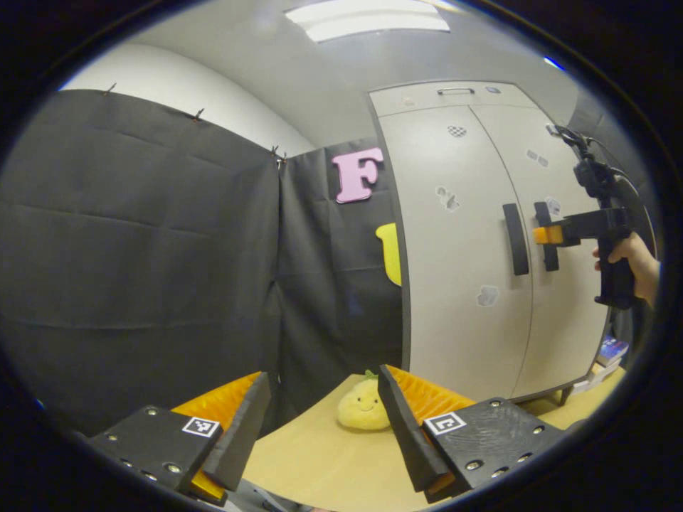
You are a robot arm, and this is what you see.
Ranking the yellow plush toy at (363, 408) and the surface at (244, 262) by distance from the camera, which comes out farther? surface at (244, 262)
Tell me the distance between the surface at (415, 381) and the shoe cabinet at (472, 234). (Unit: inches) 11.9
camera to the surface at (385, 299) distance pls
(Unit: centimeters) 85.3
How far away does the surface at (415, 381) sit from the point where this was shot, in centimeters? 10.7
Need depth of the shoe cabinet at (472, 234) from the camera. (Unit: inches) 12.9
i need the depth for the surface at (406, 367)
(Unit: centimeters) 35.5
